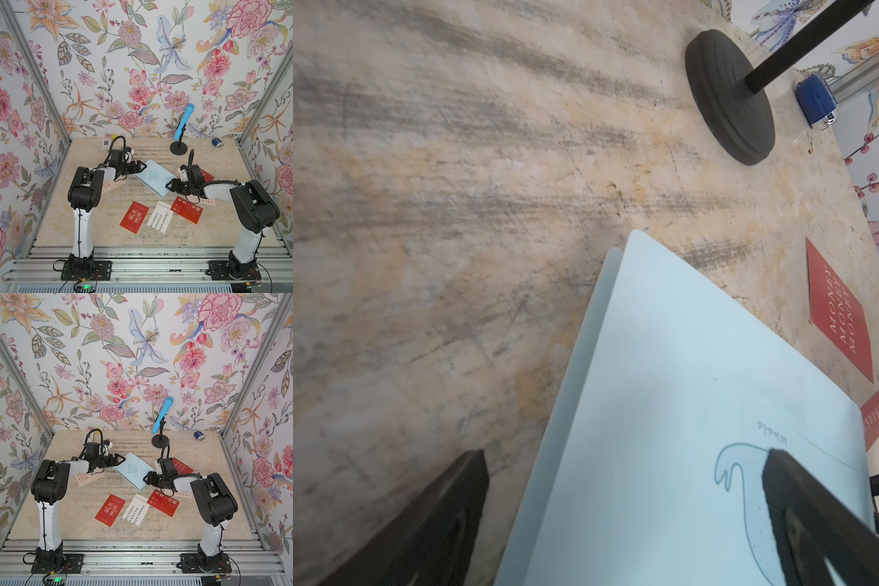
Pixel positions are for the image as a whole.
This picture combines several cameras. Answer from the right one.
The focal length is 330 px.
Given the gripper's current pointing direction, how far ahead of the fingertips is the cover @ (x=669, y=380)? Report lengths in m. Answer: Around 0.047 m.
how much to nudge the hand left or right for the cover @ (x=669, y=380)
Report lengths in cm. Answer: Right 1.8 cm.
